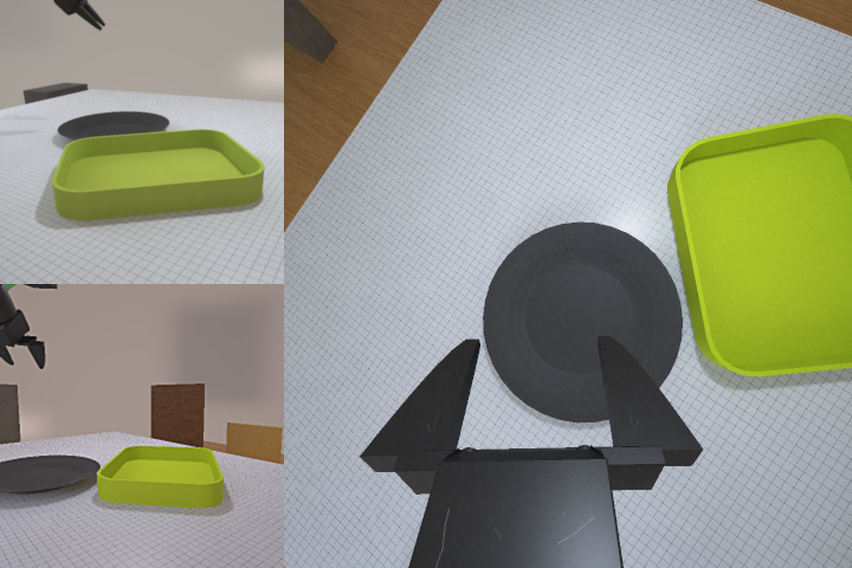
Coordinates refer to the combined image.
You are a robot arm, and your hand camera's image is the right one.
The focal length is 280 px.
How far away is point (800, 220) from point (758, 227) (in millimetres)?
49

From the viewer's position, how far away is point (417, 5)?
1579 millimetres

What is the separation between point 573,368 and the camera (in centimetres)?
35.8

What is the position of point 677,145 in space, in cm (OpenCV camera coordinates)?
(14.6, -18.8, 38.3)

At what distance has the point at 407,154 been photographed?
420mm

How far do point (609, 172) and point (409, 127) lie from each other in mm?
324

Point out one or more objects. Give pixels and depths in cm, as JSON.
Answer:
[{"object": "tray", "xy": [795, 250], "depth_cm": 35.2}, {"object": "plate", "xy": [573, 308], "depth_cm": 36.7}]

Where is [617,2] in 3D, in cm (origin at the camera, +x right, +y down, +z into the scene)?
(7.1, -41.7, 41.5)

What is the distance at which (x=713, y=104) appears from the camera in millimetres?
384

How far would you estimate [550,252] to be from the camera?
370mm

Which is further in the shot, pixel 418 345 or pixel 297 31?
pixel 297 31

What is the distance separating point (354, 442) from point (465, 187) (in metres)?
0.399

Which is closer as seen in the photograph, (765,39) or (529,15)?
(765,39)

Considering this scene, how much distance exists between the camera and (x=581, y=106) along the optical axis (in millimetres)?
402

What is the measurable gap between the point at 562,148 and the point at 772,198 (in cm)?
28.1

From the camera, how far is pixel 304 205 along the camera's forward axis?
1.403 ft

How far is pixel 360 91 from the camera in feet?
5.089
